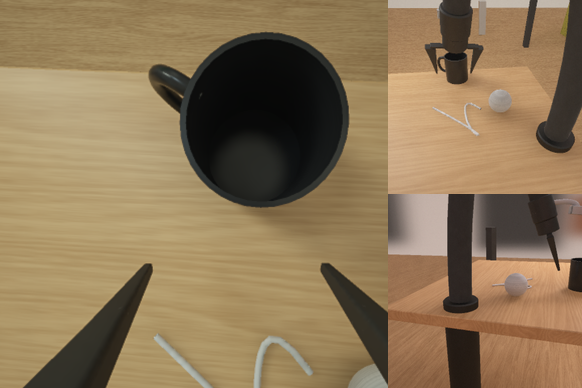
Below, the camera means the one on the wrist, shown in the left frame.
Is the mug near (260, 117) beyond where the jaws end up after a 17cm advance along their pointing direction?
No
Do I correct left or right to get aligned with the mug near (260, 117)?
Right
